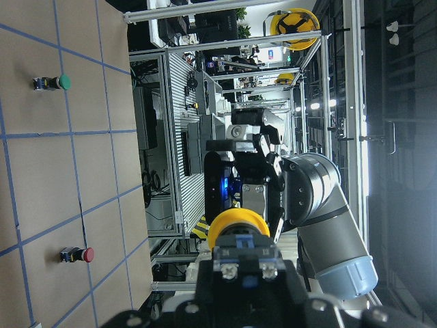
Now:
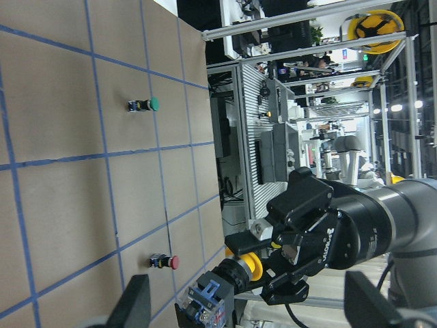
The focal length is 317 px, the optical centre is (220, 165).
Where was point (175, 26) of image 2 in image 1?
[92, 3]
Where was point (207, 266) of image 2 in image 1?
[129, 259]
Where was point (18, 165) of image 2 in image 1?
out of view
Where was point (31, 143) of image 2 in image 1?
out of view
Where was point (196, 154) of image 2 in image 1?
[117, 142]
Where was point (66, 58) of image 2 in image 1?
out of view
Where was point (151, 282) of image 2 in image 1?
[61, 278]
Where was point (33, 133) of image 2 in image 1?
out of view
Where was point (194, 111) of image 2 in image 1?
[113, 96]
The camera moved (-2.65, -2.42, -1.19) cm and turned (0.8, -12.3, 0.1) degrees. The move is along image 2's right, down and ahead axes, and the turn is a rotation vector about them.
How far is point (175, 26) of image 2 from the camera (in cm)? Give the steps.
Match in image 1: (92, 3)
Lens distortion: small
With the camera's turn undone = (92, 3) rotated by (-0.8, 12.3, -0.1) degrees = (166, 18)
Parallax in x = 166 - 175 = -9 px, too small to triangulate
Depth by eye ≈ 99.1 cm
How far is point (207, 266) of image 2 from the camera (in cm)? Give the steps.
Match in image 1: (129, 259)
Lens distortion: small
With the camera's turn undone = (129, 259) rotated by (-0.8, 12.3, -0.1) degrees = (199, 260)
Parallax in x = 199 - 207 = -8 px, too small to triangulate
Depth by eye ≈ 109.1 cm
